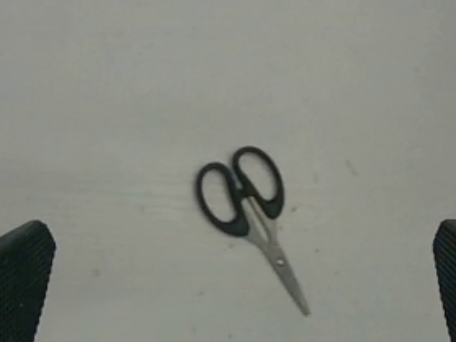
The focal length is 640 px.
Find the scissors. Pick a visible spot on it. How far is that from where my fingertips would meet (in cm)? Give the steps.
Where the fingertips would meet: at (236, 267), depth ≈ 14.8 cm
Scissors: at (255, 213), depth ≈ 41.8 cm
Ahead = object depth - fingertip depth = 41.8 - 14.8 = 27.0 cm
Right of the fingertips ≈ -0.2 cm
Down from the fingertips ≈ 0.9 cm
Total distance = √(ahead² + right² + down²) = √(27.0² + (-0.2)² + 0.9²) = 27.0 cm
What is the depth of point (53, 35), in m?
0.400
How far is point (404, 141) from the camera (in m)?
0.476
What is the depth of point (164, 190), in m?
0.401
